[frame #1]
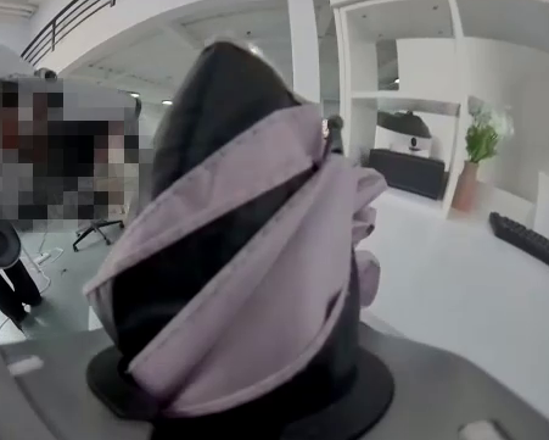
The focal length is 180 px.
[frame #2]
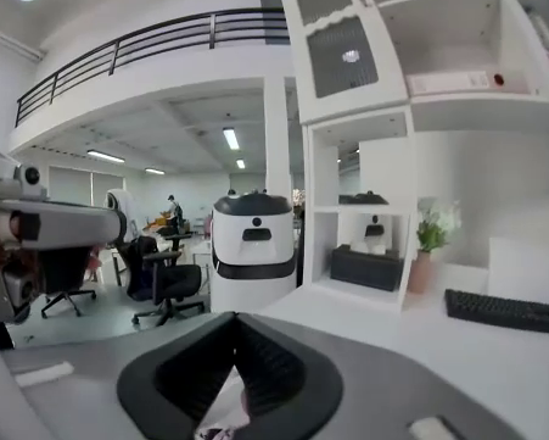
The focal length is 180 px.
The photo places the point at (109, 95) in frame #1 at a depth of 3.6 in.
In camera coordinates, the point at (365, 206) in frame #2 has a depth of 19.2 in.
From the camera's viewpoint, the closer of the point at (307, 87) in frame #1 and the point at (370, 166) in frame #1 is the point at (370, 166) in frame #1.
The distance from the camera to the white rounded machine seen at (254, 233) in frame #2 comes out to 41.8 in.
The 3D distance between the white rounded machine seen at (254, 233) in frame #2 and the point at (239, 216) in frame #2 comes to 5.3 in.
